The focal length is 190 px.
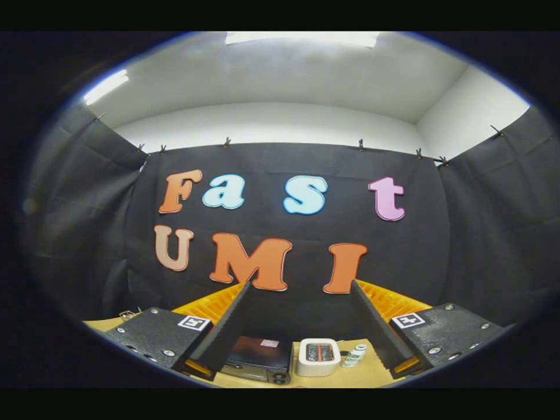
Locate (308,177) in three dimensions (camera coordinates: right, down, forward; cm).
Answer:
(13.0, -17.5, 87.6)

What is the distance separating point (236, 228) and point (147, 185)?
72.6cm

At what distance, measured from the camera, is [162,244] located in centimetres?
86.8

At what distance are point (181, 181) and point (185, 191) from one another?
0.078m

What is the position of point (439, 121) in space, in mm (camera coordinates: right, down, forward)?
(1877, -1295, 1458)

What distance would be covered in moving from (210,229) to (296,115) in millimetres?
1827

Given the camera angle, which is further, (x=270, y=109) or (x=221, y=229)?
(x=270, y=109)

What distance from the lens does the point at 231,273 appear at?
2.539 ft

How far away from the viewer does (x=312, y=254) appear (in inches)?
30.26

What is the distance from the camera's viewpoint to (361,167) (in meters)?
0.886

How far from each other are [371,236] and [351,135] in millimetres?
1589

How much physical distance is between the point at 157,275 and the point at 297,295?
755 mm

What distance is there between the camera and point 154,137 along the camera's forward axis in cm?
191.8

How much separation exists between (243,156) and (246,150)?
0.132 ft

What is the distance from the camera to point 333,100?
1906 millimetres

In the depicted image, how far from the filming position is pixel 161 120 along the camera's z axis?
2013 mm

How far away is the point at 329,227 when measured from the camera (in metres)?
0.797

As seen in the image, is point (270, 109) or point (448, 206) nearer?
point (448, 206)

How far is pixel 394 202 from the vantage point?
0.814 metres

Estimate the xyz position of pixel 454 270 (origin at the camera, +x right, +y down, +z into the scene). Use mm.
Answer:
(893, 359, 630)

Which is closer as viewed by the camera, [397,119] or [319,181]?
[319,181]
